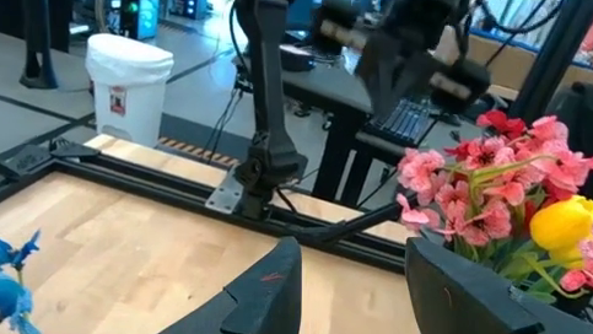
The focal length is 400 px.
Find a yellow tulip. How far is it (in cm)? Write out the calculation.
Position in the image: (561, 222)
Endpoints: (546, 248), (580, 197)
Apparent span = √((580 − 546)² + (248 − 197)²) = 61 px
Real span ≈ 4.2 cm
Distance from the camera = focal length × real span / apparent span = 400 × 4.2 / 61 = 27.5 cm
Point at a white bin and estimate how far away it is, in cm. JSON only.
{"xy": [130, 65], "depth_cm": 224.3}
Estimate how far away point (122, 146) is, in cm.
84.6
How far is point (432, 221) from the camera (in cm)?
30.4
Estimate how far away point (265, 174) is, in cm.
66.8
